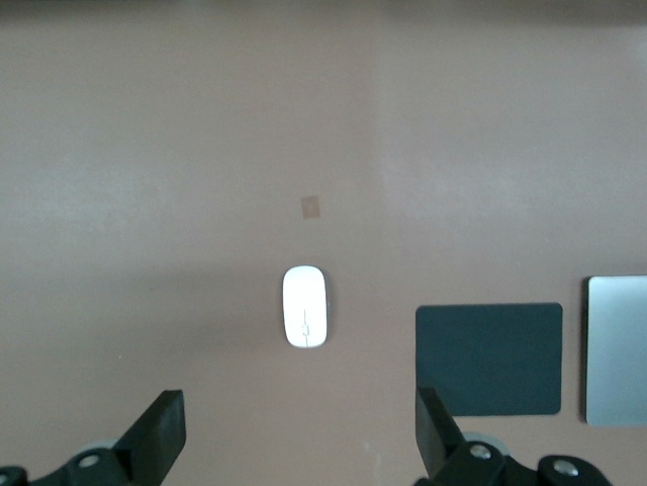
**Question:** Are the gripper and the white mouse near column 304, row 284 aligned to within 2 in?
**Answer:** Yes.

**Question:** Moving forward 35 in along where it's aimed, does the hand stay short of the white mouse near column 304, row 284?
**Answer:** No.

